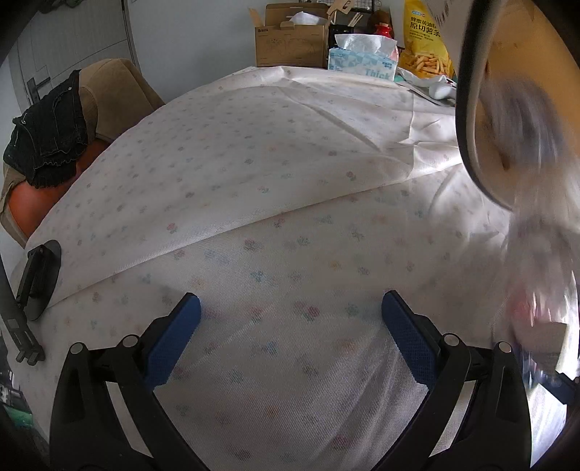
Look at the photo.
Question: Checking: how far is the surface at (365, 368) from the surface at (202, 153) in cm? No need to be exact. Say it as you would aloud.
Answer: twenty-two centimetres

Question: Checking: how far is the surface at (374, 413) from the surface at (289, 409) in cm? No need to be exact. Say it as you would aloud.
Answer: four centimetres

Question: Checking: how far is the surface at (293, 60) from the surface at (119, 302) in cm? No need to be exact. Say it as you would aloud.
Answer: fifty-three centimetres

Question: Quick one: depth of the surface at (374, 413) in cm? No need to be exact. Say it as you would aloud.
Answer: eight centimetres

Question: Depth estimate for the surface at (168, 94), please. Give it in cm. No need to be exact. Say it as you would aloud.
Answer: one hundred thirteen centimetres

